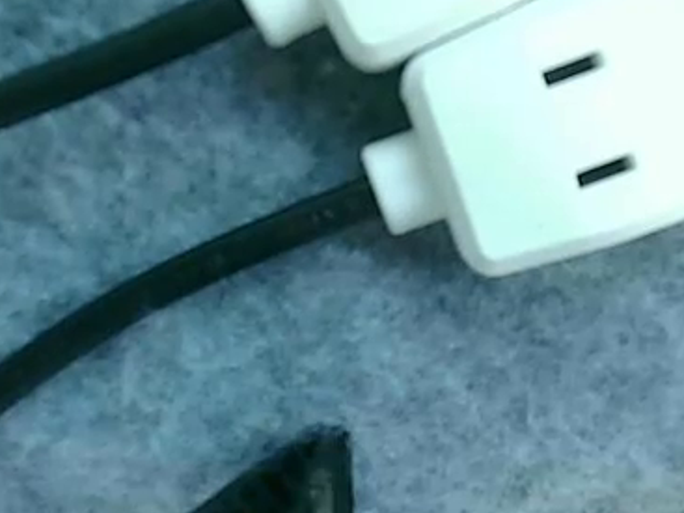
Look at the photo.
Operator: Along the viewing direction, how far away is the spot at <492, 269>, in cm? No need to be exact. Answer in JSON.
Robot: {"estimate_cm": 10}
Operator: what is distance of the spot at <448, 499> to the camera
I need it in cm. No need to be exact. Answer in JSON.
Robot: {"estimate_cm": 12}
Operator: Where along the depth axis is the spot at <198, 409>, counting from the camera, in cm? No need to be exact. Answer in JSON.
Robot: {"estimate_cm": 11}
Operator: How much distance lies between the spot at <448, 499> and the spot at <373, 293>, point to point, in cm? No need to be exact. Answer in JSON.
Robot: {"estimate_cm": 3}
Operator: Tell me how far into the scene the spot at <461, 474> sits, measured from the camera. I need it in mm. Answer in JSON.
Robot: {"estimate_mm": 115}
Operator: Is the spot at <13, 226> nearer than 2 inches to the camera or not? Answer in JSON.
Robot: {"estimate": false}
